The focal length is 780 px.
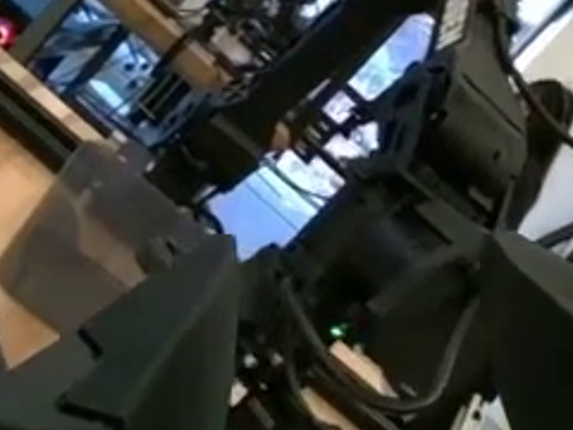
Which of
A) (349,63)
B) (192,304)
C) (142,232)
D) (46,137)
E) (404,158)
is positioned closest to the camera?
(192,304)

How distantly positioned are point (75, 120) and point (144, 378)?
862 millimetres

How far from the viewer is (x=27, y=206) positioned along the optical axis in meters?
0.64

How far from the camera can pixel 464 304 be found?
35.1 cm

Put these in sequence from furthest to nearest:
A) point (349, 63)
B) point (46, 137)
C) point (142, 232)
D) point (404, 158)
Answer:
point (46, 137) > point (349, 63) > point (142, 232) > point (404, 158)

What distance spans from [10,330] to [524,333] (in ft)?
1.51

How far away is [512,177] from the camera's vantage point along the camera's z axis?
407mm

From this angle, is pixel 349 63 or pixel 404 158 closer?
pixel 404 158

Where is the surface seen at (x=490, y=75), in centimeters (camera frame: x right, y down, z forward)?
(11.6, -7.9, 43.1)

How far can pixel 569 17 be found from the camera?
159.28 inches

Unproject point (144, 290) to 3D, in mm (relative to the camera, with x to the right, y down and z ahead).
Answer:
(-16, 8, 87)

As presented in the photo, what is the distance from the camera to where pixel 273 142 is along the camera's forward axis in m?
0.70

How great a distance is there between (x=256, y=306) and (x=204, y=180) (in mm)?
357

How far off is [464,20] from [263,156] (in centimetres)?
28.8

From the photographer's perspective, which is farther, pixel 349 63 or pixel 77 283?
pixel 349 63

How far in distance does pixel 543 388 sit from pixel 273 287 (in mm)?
308

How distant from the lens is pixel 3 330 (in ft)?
1.62

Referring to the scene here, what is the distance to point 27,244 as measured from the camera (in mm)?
521

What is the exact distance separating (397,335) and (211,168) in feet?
1.33

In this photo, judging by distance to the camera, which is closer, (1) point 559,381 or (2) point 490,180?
(1) point 559,381

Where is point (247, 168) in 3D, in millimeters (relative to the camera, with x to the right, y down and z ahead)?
(-35, -43, 704)

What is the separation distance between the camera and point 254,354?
38.7 cm

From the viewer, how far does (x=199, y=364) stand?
0.268 ft
